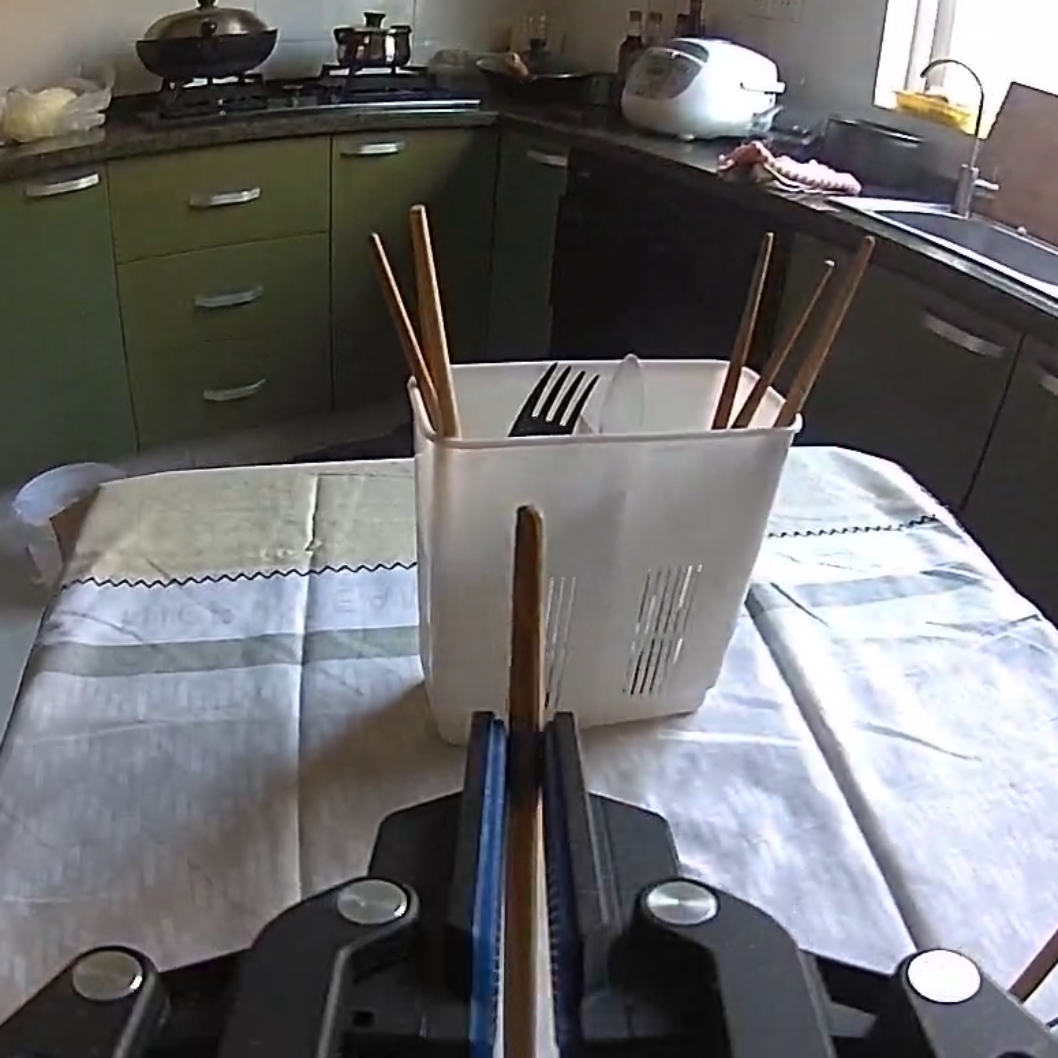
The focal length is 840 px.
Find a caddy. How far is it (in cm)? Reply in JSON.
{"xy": [595, 583], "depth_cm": 33.1}
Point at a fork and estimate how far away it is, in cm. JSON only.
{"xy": [554, 406], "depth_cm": 34.7}
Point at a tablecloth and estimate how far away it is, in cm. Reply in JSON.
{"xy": [199, 706], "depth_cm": 37.9}
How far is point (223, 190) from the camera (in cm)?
154.1
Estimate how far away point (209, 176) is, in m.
1.512
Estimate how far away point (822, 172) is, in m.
1.248
